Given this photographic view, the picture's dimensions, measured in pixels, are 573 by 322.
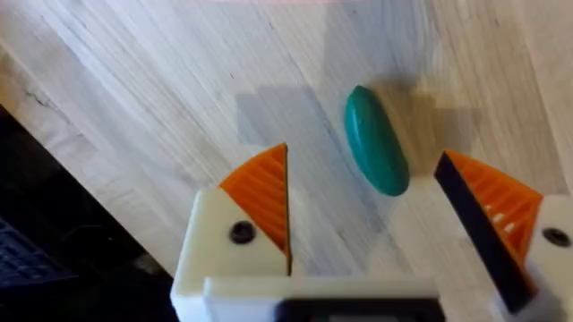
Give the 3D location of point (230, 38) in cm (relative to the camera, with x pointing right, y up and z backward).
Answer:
(-4.0, 9.4, -24.1)

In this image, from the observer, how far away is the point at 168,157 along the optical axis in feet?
0.928

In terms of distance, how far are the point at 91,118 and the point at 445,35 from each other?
11.21 inches

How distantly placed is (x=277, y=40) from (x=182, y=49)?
7.3 centimetres

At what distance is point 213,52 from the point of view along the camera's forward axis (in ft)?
0.810

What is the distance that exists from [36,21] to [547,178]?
417 millimetres

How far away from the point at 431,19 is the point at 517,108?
0.304 feet

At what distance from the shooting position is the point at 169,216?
0.305 m

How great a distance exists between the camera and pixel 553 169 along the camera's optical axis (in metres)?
0.253

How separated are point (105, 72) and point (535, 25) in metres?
0.316

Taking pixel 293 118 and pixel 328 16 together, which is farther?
pixel 293 118

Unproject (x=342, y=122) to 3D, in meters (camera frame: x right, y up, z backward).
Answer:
(0.046, 0.032, -0.256)

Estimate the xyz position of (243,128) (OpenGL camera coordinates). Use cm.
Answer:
(-3.3, 2.9, -26.6)

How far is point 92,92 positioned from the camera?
0.881 feet

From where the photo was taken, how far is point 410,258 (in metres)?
0.294

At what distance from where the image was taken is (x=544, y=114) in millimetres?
239

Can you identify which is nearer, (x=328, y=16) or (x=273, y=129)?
(x=328, y=16)

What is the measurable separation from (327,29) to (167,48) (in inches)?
4.77

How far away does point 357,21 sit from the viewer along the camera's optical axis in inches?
8.98

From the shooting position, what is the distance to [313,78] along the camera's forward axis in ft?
0.806
